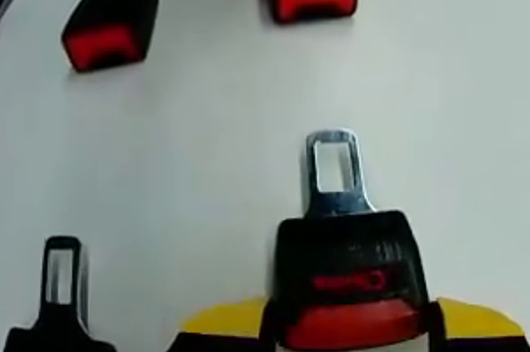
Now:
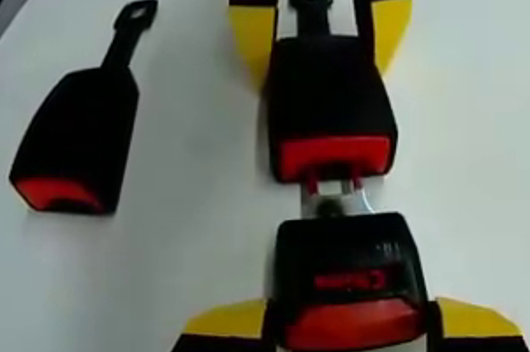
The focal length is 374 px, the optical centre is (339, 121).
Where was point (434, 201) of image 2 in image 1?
[390, 36]
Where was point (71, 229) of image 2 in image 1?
[106, 82]
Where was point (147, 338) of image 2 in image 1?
[170, 141]
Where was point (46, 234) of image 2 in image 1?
[86, 89]
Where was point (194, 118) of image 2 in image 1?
[205, 1]
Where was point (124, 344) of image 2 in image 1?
[149, 150]
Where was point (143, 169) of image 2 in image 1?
[167, 35]
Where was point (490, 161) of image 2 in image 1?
[434, 14]
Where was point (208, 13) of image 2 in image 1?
out of view
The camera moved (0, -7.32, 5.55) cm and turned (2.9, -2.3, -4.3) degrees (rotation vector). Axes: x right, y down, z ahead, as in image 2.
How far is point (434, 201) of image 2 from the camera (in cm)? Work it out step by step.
Match in image 1: (390, 36)
Lens distortion: small
With the camera's turn undone = (390, 36) rotated by (-2.9, 2.3, 4.3) degrees = (410, 60)
Parallax in y = 60 − 201 = -141 px
Pixels from centre = 60 − 121 = -61 px
Depth = (focal length × move down − pixels from centre × move ahead) / parallax = (374 × (-7.32) − (-61) × 5.55) / (-141) = (-2737.68 − (-338.55)) / (-141) = -2399.13 / (-141) = 17.0 cm
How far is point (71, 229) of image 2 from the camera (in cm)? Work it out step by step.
Match in image 1: (106, 82)
Lens distortion: too large to triangulate
Depth ≈ 13.6 cm
